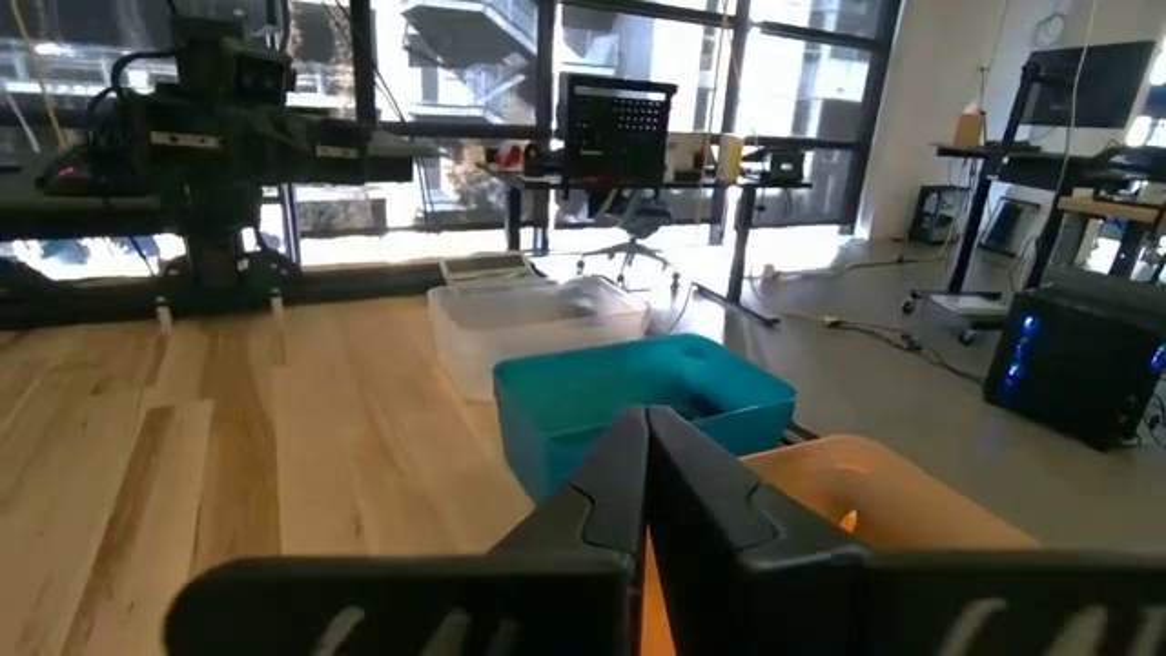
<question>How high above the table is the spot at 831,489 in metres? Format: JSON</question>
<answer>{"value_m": 0.049}</answer>
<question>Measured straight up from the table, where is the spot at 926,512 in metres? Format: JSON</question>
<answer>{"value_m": 0.056}</answer>
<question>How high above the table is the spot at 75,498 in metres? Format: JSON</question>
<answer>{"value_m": 0.000}</answer>
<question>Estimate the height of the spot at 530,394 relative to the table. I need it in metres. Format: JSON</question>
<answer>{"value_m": 0.045}</answer>
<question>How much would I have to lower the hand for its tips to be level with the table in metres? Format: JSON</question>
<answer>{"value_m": 0.194}</answer>
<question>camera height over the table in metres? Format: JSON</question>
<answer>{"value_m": 0.249}</answer>
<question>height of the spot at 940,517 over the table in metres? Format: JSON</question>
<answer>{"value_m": 0.057}</answer>
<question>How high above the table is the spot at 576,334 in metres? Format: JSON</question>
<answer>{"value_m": 0.060}</answer>
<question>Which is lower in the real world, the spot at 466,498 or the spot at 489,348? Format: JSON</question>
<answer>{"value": "spot at 466,498"}</answer>
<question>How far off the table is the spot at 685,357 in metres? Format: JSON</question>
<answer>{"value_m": 0.058}</answer>
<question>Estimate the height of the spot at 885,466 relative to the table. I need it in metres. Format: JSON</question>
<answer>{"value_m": 0.068}</answer>
